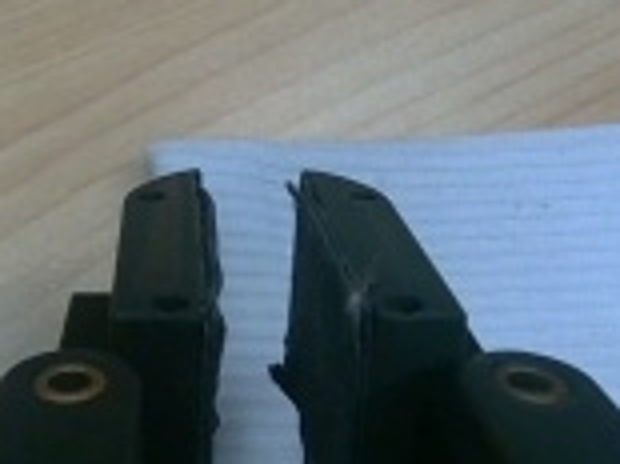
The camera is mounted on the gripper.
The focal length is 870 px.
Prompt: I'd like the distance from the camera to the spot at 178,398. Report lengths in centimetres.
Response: I'd say 7.2 centimetres.

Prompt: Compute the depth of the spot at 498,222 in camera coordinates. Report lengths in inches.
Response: 6.1 inches from the camera.

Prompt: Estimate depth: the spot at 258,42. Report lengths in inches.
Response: Approximately 6.6 inches.

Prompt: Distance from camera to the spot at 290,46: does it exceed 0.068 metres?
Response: yes

